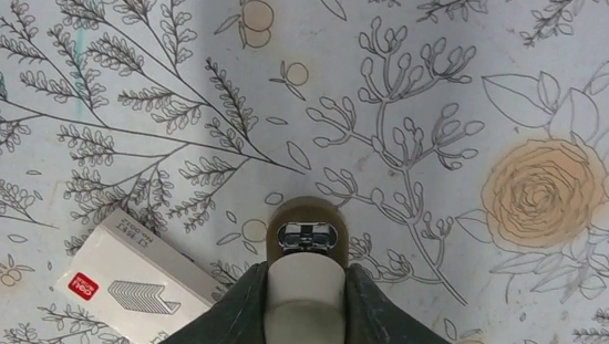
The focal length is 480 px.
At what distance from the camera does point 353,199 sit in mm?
161

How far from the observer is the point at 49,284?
0.577 ft

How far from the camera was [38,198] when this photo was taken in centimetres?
16.6

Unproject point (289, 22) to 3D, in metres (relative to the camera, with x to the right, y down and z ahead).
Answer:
(-0.004, -0.044, 0.146)

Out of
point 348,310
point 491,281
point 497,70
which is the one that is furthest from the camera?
point 491,281

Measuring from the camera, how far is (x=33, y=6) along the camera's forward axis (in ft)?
0.485

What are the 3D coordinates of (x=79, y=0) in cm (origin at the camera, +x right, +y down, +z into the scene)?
(-6.7, -5.1, 14.7)

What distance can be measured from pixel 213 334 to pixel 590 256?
141 millimetres

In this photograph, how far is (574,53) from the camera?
145mm

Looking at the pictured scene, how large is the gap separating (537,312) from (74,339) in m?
0.177

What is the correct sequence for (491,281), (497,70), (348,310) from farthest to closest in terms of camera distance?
(491,281) > (497,70) > (348,310)

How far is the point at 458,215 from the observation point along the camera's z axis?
0.161m

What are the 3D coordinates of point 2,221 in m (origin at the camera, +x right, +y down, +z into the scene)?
(-0.107, 0.018, 0.169)

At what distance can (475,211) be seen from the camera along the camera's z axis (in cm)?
16.1

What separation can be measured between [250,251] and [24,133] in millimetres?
84

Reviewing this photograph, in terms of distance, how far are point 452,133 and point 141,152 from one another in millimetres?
101

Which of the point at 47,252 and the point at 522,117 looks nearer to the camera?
the point at 522,117

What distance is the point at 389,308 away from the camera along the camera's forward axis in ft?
0.328

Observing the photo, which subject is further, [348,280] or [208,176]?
[208,176]

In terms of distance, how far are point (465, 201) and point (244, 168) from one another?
0.245 ft

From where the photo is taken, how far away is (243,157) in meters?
0.159

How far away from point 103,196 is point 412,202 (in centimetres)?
10.5
